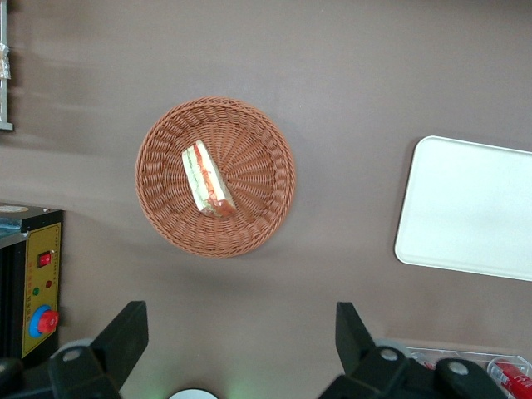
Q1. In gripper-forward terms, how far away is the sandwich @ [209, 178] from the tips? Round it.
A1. 39 cm

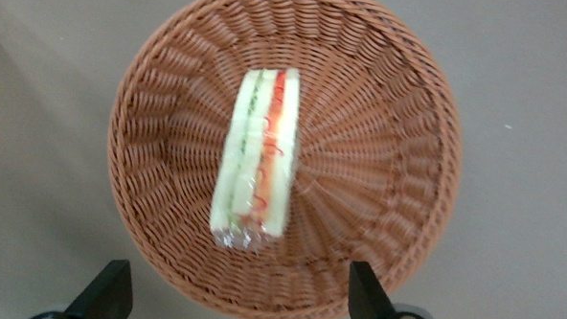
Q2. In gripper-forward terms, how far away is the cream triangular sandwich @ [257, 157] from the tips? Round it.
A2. 11 cm

